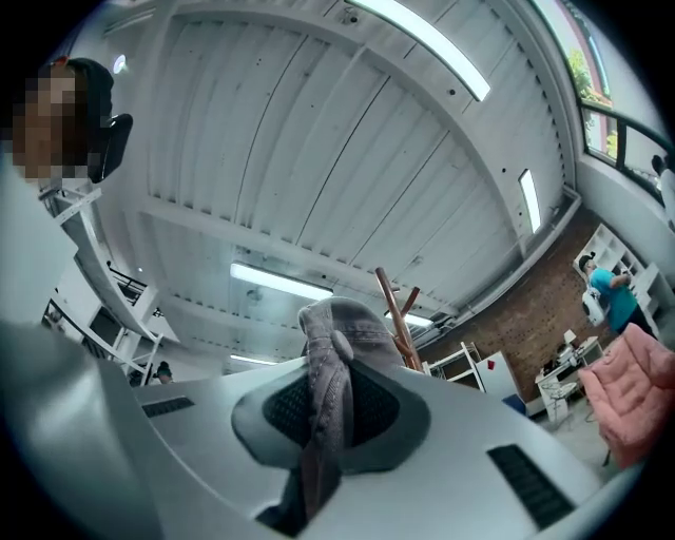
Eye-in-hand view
Prompt: distance camera the spot at pixel [321, 156]
Use a full sentence.
Response: The camera is separated from the spot at pixel [321, 156] by 4.0ft.

Prompt: Now find how far the spot at pixel [353, 156] is from the spot at pixel [312, 218]. Use a full sentence.
Response: Taking depth into account, the spot at pixel [312, 218] and the spot at pixel [353, 156] are 2.4ft apart.

Prompt: checking depth order, the spot at pixel [400, 332] or the spot at pixel [312, 218] nearer the camera? Use a full sentence.
Response: Looking at the spot at pixel [400, 332] and the spot at pixel [312, 218], the camera sits closer to the spot at pixel [400, 332].

Prompt: Please report the distance between the lens and the spot at pixel [353, 156]. Use a full sentence.
Response: The estimated depth of the spot at pixel [353, 156] from the camera is 4.0ft.

